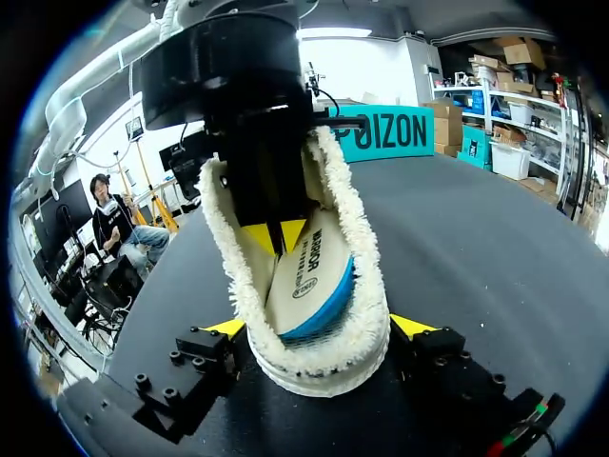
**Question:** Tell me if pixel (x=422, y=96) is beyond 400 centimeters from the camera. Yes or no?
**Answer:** no

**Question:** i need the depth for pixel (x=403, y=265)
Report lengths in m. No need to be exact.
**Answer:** From the lens, pixel (x=403, y=265) is about 0.15 meters away.

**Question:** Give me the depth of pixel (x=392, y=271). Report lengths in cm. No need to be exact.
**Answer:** The z-distance from the camera to pixel (x=392, y=271) is 15 centimeters.

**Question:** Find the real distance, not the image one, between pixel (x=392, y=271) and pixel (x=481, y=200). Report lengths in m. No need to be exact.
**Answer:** The distance separating pixel (x=392, y=271) and pixel (x=481, y=200) is roughly 0.22 meters.

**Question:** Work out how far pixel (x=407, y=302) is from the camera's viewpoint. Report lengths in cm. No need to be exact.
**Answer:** In this image, the depth of pixel (x=407, y=302) is roughly 12 centimeters.

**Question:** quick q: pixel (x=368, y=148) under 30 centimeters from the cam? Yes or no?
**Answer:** no

